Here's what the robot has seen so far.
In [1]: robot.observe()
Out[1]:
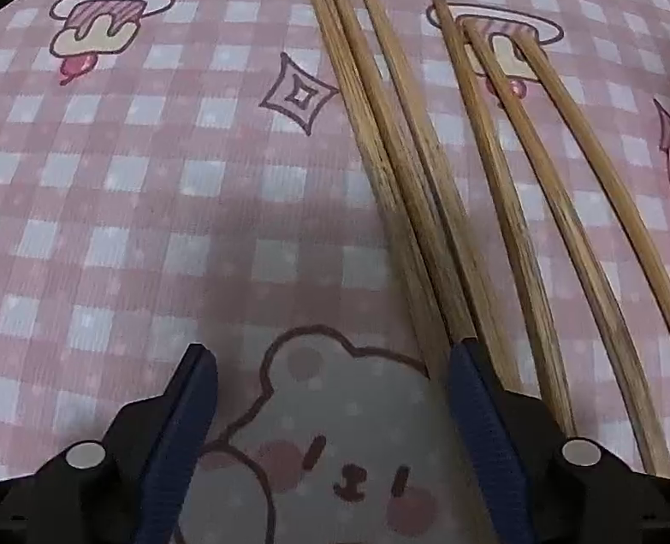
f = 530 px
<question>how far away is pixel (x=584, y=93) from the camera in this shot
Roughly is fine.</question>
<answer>17cm</answer>
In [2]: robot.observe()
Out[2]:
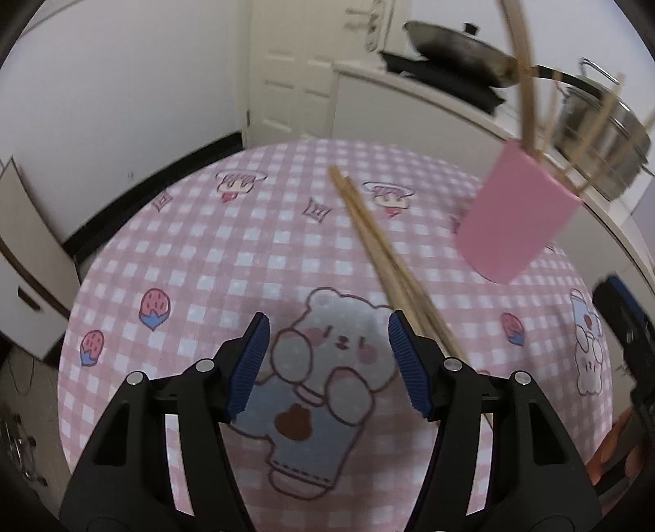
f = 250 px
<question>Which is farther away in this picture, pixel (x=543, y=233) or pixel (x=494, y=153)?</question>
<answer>pixel (x=494, y=153)</answer>
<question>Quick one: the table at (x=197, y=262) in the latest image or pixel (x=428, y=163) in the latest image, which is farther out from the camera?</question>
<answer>pixel (x=428, y=163) in the latest image</answer>
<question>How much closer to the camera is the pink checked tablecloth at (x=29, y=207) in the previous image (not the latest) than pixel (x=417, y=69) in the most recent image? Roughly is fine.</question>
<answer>24cm</answer>
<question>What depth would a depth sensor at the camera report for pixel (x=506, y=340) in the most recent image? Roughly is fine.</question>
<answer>16cm</answer>
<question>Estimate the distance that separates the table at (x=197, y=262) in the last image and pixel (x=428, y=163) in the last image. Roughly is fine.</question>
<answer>29cm</answer>
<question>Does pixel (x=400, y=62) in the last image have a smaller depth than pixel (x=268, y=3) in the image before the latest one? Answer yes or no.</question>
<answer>no</answer>
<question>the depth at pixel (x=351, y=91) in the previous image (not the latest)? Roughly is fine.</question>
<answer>16cm</answer>
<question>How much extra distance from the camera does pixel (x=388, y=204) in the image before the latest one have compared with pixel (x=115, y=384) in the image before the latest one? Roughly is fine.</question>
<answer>2cm</answer>
